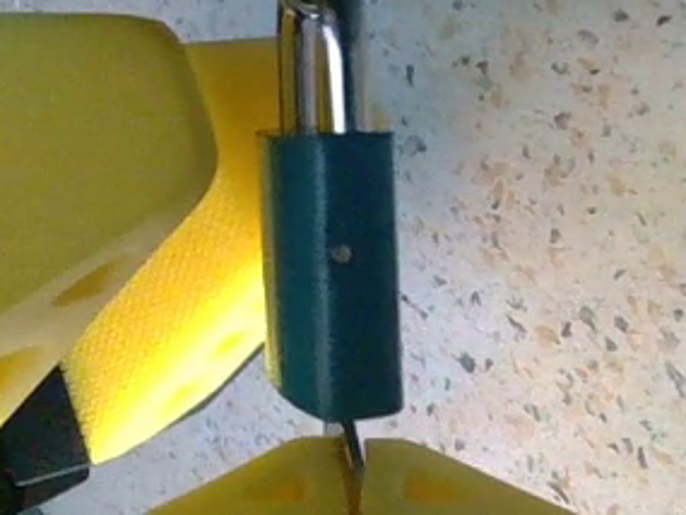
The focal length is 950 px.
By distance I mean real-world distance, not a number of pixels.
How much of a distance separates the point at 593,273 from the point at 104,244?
8.0 centimetres

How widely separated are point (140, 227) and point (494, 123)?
3.13 inches

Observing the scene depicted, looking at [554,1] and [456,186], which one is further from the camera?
[456,186]

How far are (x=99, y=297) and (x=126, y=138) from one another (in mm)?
14

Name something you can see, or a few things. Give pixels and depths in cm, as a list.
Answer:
- padlock [335, 275]: 8.1 cm
- key [352, 470]: 8.7 cm

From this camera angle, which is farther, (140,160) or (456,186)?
(456,186)

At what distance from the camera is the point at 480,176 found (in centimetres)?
14.5

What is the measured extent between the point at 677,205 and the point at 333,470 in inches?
2.25

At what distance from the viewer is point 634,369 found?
0.129 m

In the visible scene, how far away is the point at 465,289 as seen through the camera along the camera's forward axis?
15.5 cm

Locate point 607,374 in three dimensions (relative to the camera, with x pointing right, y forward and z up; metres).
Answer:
(0.037, 0.133, -0.016)

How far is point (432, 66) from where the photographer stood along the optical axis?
0.148 m

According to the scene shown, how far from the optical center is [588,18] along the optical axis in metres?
0.120

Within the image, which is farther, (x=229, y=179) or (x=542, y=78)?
(x=542, y=78)

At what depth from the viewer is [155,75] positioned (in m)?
0.073

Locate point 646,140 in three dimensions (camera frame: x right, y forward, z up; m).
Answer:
(0.038, 0.117, 0.015)

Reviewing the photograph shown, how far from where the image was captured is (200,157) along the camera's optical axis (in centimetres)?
7.4

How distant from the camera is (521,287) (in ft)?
0.471
